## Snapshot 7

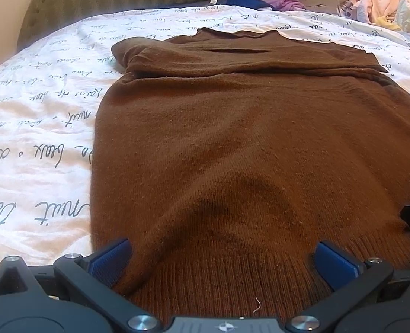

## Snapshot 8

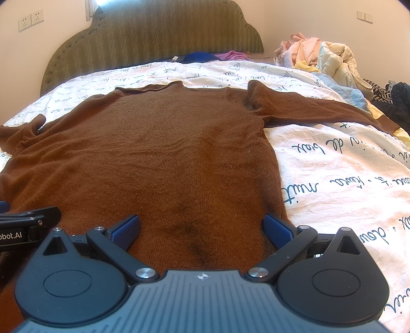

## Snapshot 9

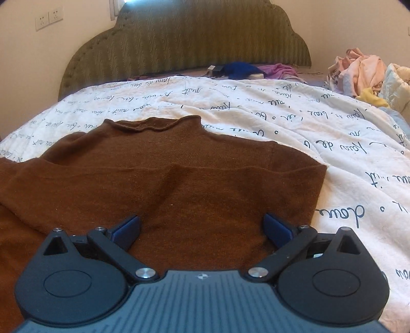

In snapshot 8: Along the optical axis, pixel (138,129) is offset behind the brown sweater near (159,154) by 51 millimeters.
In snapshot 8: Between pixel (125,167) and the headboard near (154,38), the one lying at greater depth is the headboard near (154,38).
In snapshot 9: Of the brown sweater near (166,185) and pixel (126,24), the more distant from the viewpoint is pixel (126,24).
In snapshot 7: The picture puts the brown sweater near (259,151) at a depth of 197 millimeters.
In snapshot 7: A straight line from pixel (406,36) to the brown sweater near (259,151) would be 756 millimeters long.
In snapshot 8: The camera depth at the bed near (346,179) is 153 millimeters.
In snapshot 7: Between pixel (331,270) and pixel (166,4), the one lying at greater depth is pixel (166,4).
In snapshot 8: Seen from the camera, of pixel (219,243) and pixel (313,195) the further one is pixel (313,195).
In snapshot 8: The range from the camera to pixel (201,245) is 114 millimeters.
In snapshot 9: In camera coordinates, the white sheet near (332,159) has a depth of 179 millimeters.
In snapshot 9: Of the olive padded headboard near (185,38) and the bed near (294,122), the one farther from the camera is the olive padded headboard.
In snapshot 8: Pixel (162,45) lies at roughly 1083 millimeters from the camera.
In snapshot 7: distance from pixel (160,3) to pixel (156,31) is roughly 791 millimeters
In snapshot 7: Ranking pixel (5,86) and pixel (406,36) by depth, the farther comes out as pixel (406,36).
